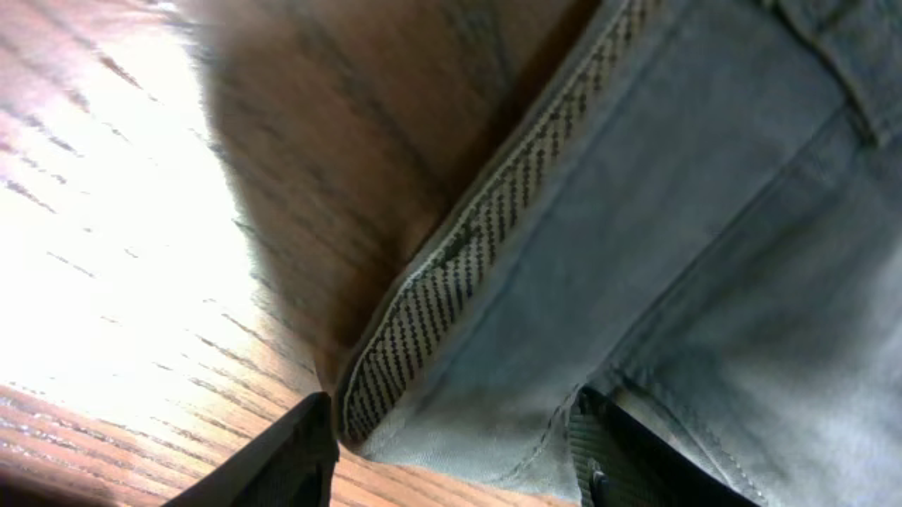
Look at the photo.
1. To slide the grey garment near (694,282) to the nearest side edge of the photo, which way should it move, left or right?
right
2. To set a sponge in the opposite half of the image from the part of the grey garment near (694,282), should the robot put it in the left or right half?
left
